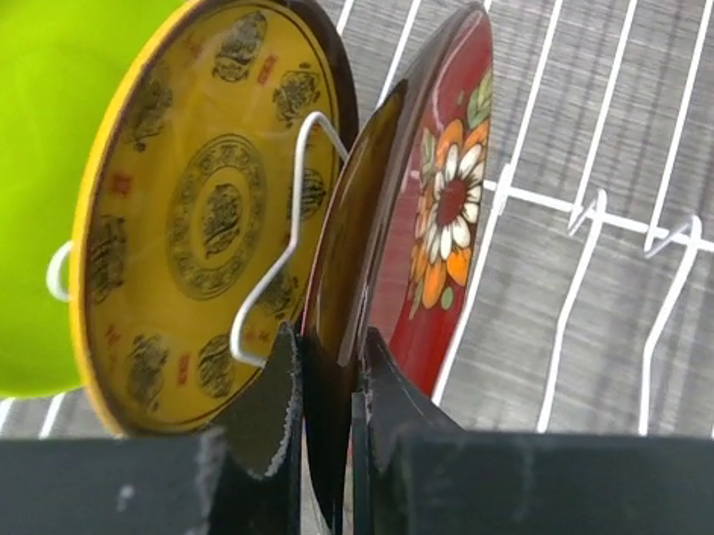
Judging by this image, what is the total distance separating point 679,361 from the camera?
249mm

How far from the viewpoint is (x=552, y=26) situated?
0.904 ft

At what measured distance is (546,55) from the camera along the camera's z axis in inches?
10.76

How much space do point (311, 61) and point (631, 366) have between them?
178 mm

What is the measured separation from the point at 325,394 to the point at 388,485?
0.269ft

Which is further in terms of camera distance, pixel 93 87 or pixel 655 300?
pixel 655 300

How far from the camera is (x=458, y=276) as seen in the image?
222mm

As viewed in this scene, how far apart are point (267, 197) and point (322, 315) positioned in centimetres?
9.2

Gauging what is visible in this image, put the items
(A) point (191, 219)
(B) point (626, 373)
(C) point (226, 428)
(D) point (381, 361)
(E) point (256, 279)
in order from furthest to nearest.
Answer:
(B) point (626, 373) > (E) point (256, 279) > (A) point (191, 219) > (D) point (381, 361) > (C) point (226, 428)

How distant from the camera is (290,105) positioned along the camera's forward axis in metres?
0.206

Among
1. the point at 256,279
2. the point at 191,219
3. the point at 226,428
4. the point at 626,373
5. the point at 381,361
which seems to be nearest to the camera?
the point at 226,428

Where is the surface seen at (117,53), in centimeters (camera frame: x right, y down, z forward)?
(-7.9, -7.1, 19.4)

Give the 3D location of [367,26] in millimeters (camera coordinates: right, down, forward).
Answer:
(5, -114, 281)

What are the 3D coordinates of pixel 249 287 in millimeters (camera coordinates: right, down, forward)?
(-39, 7, 212)

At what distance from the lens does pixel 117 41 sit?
19.2cm

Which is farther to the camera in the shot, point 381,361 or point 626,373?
point 626,373

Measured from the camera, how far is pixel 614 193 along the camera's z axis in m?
0.261

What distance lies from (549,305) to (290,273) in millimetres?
113

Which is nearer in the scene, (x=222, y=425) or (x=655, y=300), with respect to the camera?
(x=222, y=425)

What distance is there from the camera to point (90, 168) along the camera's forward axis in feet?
0.428

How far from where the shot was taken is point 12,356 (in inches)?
7.14

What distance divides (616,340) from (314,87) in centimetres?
16.2

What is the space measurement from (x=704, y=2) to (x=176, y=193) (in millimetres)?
255
